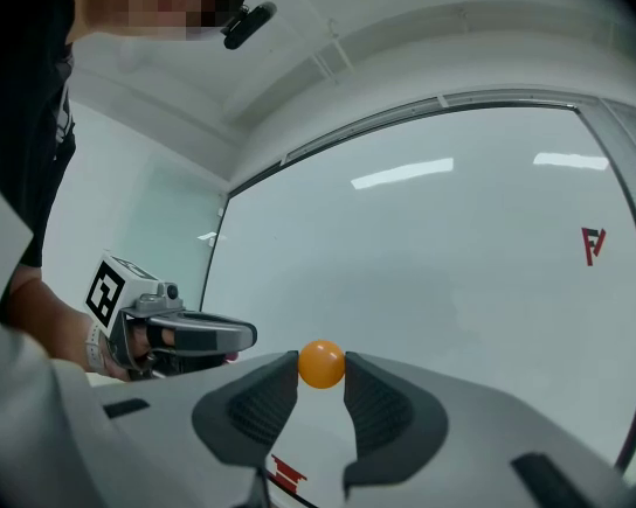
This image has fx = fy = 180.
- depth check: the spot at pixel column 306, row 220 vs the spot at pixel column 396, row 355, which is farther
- the spot at pixel column 306, row 220
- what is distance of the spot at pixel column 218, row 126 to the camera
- around 191.6 cm
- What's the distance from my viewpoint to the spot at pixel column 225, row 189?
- around 183.5 cm
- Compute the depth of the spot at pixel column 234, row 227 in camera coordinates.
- around 63.0 cm
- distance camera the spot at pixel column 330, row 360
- around 10.6 cm
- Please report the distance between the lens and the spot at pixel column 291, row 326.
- around 33.8 cm
